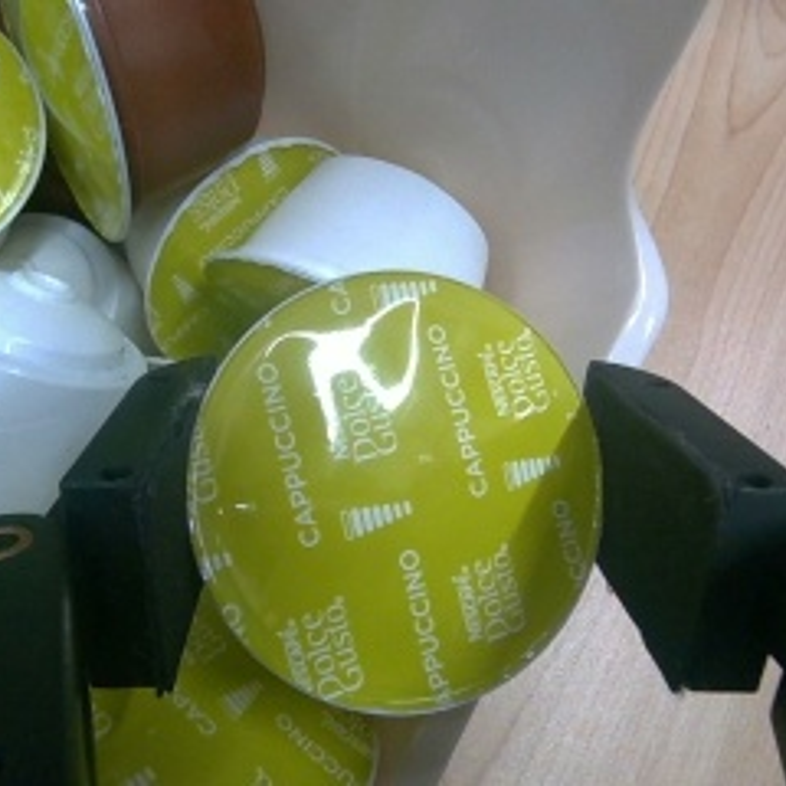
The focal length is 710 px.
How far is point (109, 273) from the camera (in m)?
0.121
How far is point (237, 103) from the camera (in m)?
0.119
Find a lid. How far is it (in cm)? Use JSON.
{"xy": [394, 460], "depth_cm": 8.4}
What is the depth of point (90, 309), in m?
0.091
